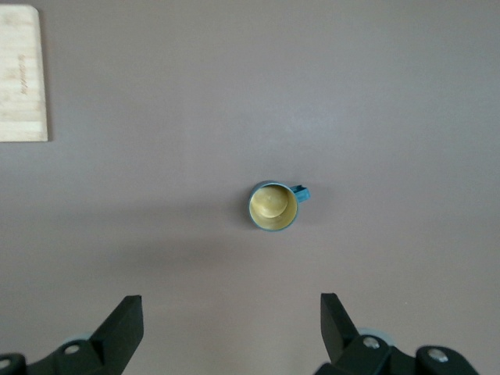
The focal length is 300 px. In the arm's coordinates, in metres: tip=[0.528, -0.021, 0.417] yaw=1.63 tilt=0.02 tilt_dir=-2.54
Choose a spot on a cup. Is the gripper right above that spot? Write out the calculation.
Cup: pixel (273, 202)
Going straight down, the gripper lands at: (246, 197)
Gap right in the picture ≈ 0.053 m
Gap up in the picture ≈ -0.009 m
Picture right, in the arm's axes = (cos(yaw), sin(yaw)) = (cos(1.63), sin(1.63)) = (-0.059, 0.998)
Picture up, in the arm's axes = (-sin(yaw), cos(yaw)) = (-0.998, -0.059)
Move = gap right × picture right + gap up × picture up = 0.053 × (-0.059, 0.998) + (-0.009) × (-0.998, -0.059) = (0.006, 0.053) m
Goal = tip + move = (0.528, -0.021) + (0.006, 0.053) = (0.534, 0.032) m
Distance to move = √(0.006² + 0.053²) = 0.053 m
Lined up (within 0.02 m)? 0.053 ≥ 0.02, so no
